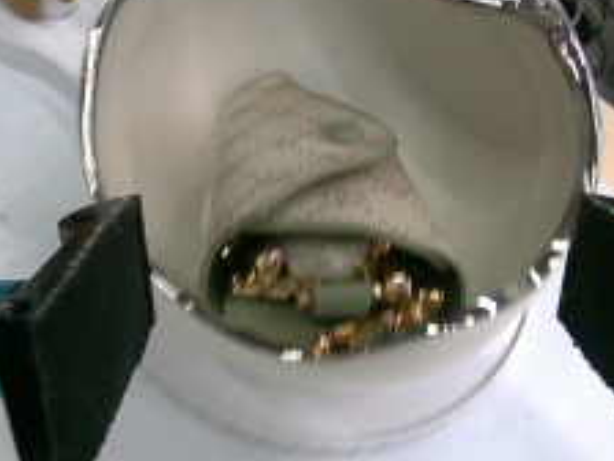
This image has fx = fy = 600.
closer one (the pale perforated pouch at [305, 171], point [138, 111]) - the pale perforated pouch at [305, 171]
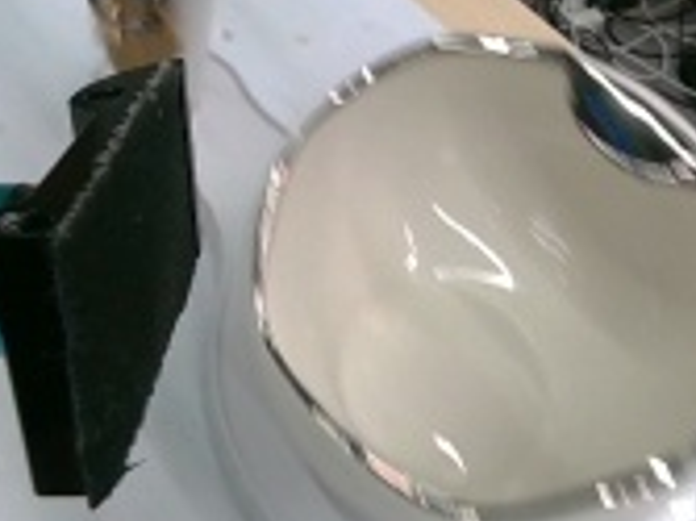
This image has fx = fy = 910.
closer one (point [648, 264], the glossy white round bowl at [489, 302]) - point [648, 264]
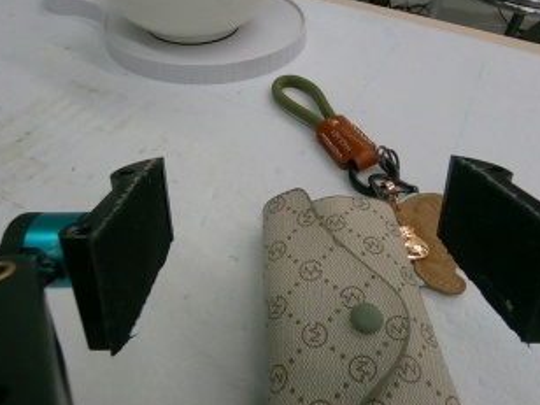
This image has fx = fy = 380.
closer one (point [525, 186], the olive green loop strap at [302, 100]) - point [525, 186]
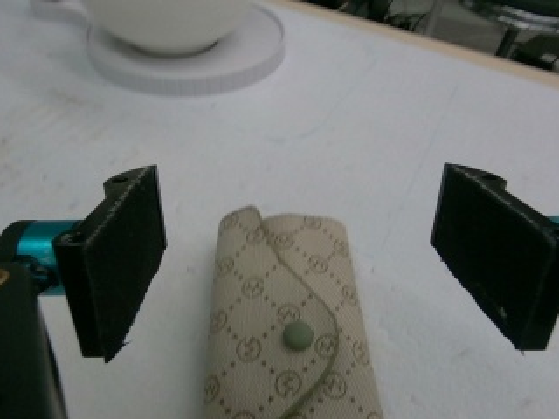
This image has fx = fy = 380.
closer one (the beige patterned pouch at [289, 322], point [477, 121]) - the beige patterned pouch at [289, 322]
